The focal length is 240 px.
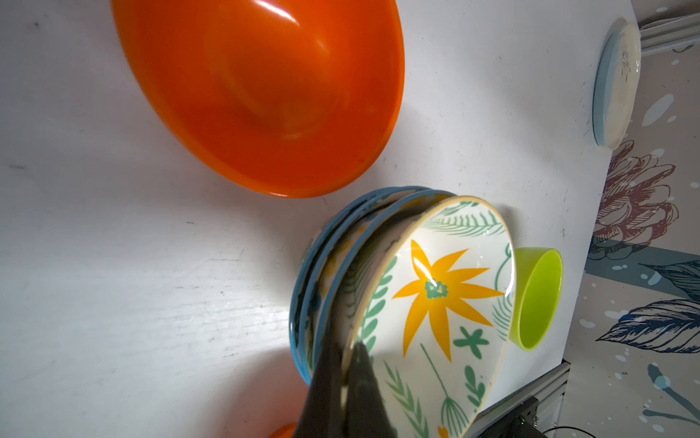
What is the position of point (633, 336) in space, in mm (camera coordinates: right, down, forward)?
(632, 251, 539)

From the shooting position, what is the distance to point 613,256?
1.878ft

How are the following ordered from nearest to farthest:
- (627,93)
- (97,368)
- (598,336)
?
1. (97,368)
2. (627,93)
3. (598,336)

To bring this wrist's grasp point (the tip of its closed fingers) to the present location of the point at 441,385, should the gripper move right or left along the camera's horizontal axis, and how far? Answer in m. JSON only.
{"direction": "right", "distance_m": 0.056}

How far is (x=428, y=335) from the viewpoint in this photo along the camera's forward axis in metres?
0.159

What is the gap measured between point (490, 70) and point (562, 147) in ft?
0.778

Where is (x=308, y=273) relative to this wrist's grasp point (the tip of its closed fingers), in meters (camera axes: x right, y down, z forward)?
(-0.016, -0.027, 0.010)

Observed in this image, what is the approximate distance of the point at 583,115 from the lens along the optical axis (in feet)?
1.377

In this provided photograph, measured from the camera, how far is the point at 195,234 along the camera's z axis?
0.134m

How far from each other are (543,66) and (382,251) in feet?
1.272

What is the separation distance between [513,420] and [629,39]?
2.260ft

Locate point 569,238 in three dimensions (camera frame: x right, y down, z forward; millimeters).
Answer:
(432, 44, 473)

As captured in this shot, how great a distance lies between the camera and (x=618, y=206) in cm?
57.2

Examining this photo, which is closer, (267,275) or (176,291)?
(176,291)

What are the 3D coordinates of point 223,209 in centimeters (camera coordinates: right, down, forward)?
(-7.0, -0.3, 14.0)

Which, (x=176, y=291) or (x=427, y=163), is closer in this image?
(x=176, y=291)

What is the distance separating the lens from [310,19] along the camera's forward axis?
126 mm

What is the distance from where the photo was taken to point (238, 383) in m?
0.160

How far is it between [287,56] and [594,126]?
1.933 ft

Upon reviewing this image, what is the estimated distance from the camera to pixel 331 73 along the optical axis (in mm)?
138

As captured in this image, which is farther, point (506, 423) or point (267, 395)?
point (506, 423)

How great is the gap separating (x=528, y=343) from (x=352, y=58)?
35.2 centimetres

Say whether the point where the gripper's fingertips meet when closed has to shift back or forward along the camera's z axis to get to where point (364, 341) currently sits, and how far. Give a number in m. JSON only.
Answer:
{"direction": "forward", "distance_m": 0.048}

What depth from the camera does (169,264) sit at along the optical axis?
0.425 feet

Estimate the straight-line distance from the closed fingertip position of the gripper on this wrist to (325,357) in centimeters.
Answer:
1.6

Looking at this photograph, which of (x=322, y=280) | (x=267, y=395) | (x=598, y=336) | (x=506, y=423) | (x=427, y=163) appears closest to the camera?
(x=322, y=280)
